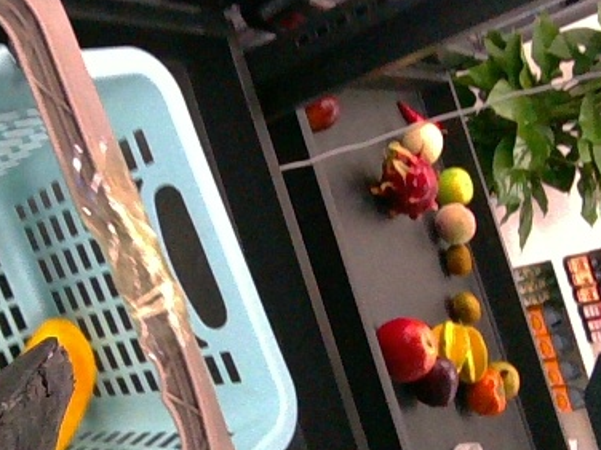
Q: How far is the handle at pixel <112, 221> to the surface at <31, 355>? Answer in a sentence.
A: Measured in 3D, the distance from the handle at pixel <112, 221> to the surface at <31, 355> is 118mm.
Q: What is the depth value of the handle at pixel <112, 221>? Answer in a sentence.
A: The camera depth at the handle at pixel <112, 221> is 204mm.
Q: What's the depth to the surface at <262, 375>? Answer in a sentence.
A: The distance between the lens and the surface at <262, 375> is 455mm.
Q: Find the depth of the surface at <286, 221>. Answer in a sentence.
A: The surface at <286, 221> appears at a camera distance of 746mm.
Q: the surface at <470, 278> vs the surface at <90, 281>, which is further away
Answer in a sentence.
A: Of the surface at <470, 278> and the surface at <90, 281>, the more remote from the camera is the surface at <470, 278>.
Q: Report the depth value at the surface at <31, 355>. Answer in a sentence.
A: The surface at <31, 355> appears at a camera distance of 89mm.
